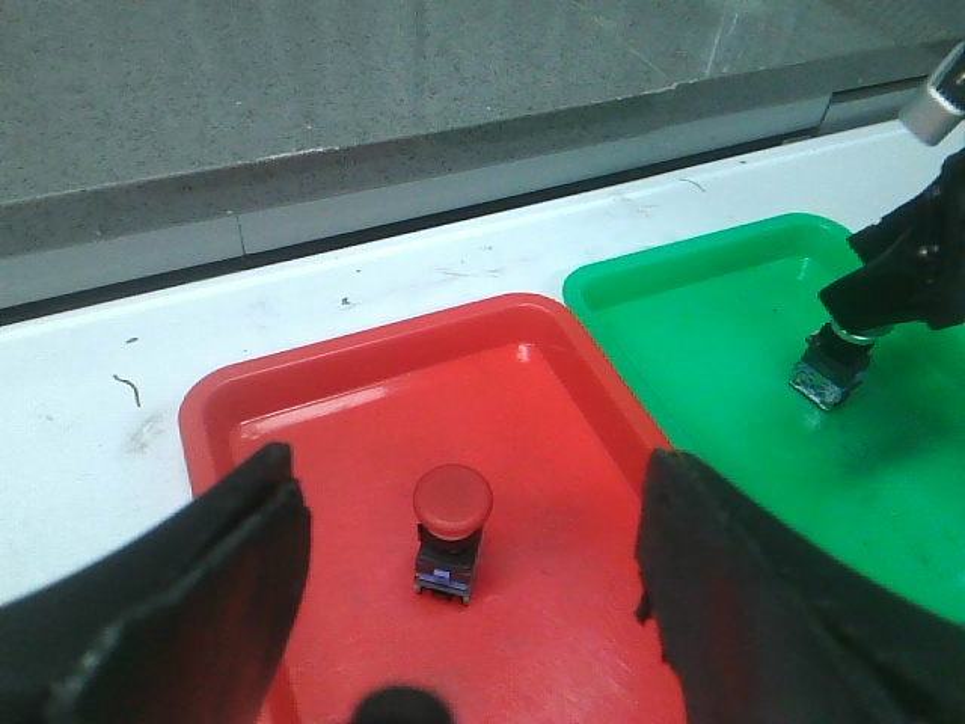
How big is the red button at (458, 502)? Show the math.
Physical size: about 3.7 cm
Edges: (413, 502), (492, 502)
Apparent size = 492 - 413 = 79 px
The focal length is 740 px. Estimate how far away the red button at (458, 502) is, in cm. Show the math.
Depth = focal length * physical size / apparent size = 740 * 3.7 / 79 = 34.7 cm
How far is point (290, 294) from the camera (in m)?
0.550
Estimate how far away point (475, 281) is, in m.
0.573
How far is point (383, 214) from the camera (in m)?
0.597
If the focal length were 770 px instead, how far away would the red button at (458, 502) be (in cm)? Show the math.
Depth = focal length * physical size / apparent size = 770 * 3.7 / 79 = 36.1 cm
